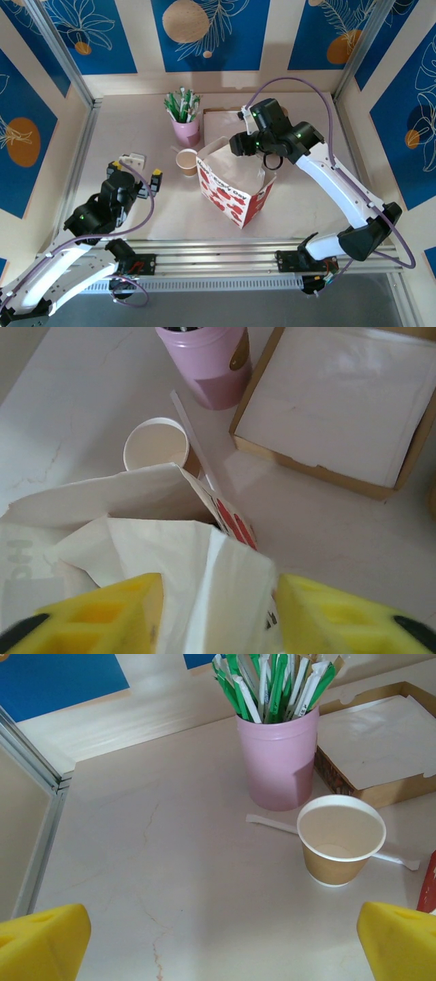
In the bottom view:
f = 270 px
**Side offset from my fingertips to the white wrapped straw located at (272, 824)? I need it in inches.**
3.1 in to the right

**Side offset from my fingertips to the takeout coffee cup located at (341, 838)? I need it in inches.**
6.2 in to the right

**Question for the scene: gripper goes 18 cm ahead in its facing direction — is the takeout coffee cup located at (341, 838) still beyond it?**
Yes

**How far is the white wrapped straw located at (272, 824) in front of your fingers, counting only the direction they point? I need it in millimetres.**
About 296 mm

